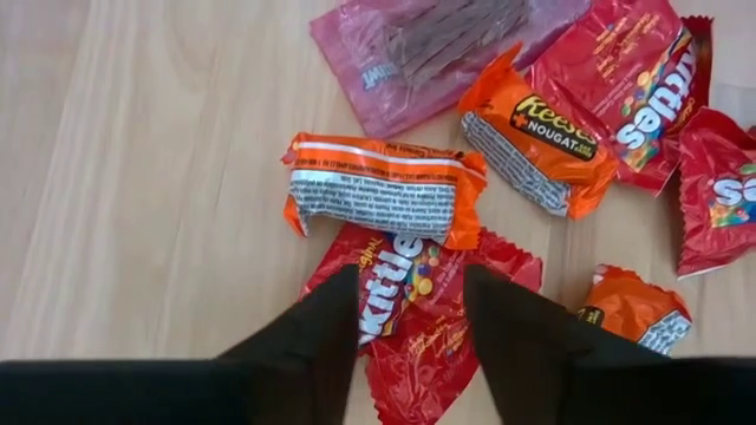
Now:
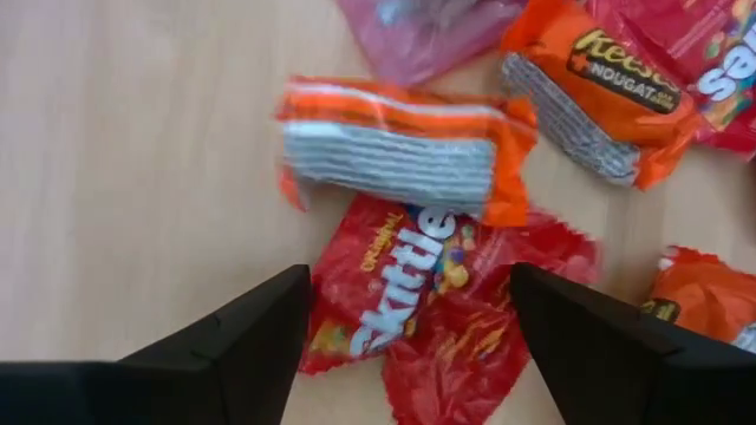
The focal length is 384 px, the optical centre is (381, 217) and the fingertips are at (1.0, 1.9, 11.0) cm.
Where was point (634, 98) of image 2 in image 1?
[562, 148]
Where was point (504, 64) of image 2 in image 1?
[463, 119]
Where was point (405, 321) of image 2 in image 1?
[384, 324]
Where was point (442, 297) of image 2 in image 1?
[413, 304]
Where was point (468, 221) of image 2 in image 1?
[433, 243]
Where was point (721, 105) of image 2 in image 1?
[635, 152]
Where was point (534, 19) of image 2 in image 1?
[485, 87]
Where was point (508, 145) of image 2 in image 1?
[465, 188]
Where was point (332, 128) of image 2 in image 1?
[327, 174]
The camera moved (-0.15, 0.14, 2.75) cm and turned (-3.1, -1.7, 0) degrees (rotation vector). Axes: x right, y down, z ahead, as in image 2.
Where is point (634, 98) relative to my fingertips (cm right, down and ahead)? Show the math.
In image 1: (562, 148)
Lens distortion: small
Corrected for the turn = (562, 148) rotated by (3.1, 1.7, 0) degrees = (578, 125)
Disparity in x = 578 - 634 = -56 px
Pixels from centre = 578 - 381 = 197 px
Depth = (focal length * move right - pixels from centre * move ahead) / disparity = (384 * (-0.15) - 197 * 2.75) / (-56) = (-57.6 - 541.75) / (-56) = -599.35 / (-56) = 10.7 cm
Right of the camera: about 7.2 cm
Down from the camera: about -3.3 cm
Offset = (right, down, depth) - fingertips = (7.2, -3.3, 10.7) - (1.0, 1.9, 11.0) = (6.2, -5.2, -0.3) cm
If I closed now, would that point be between the fingertips? no
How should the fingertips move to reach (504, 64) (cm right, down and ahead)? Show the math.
In image 1: (463, 119)
Lens distortion: small
Corrected for the turn = (463, 119) rotated by (3.1, 1.7, 0) degrees = (476, 96)
Disparity in y = 96 - 64 = 32 px
Pixels from centre = 96 - 217 = -121 px
Depth = (focal length * move down - pixels from centre * move ahead) / disparity = (384 * 0.14 - (-121) * 2.75) / 32 = (53.76 - (-332.75)) / 32 = 386.51 / 32 = 12.1 cm
Right of the camera = (x - centre x) * depth / focal length = (504 - 381) * 12.1 / 384 = 3.9 cm
Down from the camera = (y - centre y) * depth / focal length = (64 - 217) * 12.1 / 384 = -4.8 cm
Offset = (right, down, depth) - fingertips = (3.9, -4.8, 12.1) - (1.0, 1.9, 11.0) = (2.9, -6.7, 1.1) cm
If I closed now, would that point be between the fingertips? no
